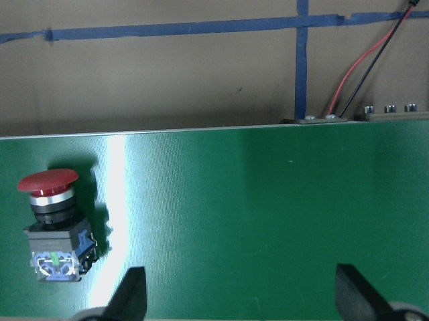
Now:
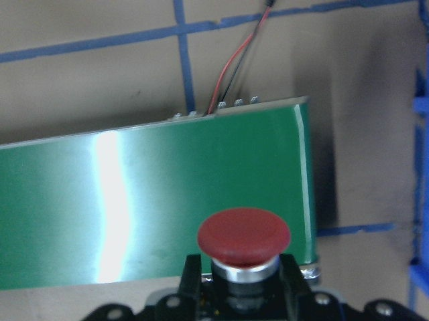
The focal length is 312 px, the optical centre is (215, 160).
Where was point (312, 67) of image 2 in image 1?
out of view
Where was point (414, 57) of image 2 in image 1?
out of view
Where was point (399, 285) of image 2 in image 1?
out of view
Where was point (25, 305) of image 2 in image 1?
out of view
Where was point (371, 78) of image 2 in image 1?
out of view
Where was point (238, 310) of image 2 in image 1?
moved
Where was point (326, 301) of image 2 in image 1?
on the gripper
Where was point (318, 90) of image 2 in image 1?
out of view
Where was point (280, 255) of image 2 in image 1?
on the gripper
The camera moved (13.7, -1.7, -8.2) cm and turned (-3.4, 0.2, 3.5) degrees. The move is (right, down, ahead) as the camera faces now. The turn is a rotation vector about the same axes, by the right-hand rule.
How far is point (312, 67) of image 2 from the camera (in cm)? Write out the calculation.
In image 1: out of view, so can't triangulate
Depth ~ 34.0 cm
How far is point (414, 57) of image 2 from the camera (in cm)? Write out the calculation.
In image 1: out of view, so can't triangulate
Depth ~ 32.8 cm
